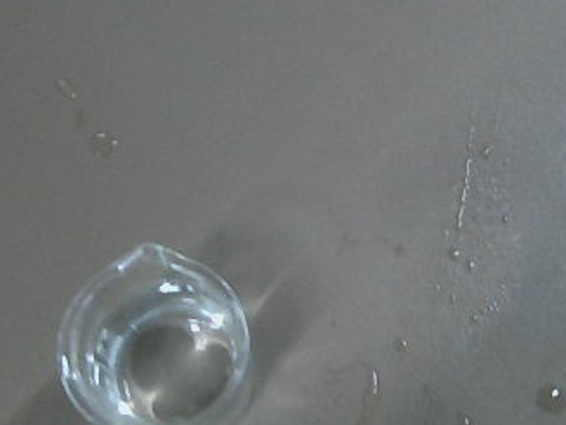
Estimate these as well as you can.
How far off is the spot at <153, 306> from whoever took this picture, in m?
0.281 m
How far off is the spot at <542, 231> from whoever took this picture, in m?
0.287 m
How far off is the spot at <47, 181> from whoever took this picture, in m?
0.298 m
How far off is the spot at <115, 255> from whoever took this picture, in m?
0.288 m
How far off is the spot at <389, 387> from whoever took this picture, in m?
0.269 m
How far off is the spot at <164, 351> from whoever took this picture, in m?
0.275 m
